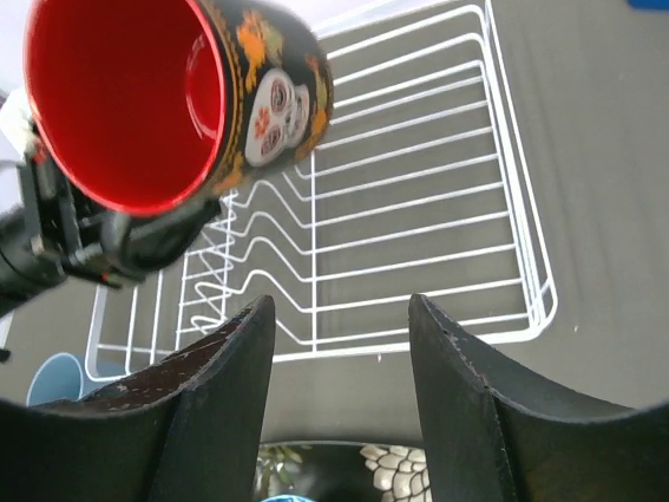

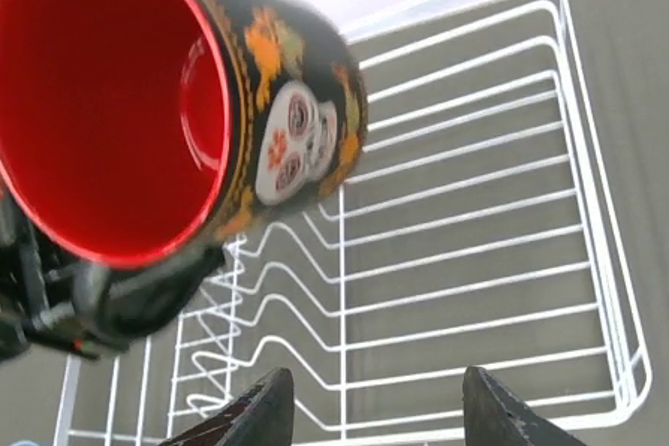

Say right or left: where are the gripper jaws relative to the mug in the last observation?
Right.
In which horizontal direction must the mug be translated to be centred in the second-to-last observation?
Right.
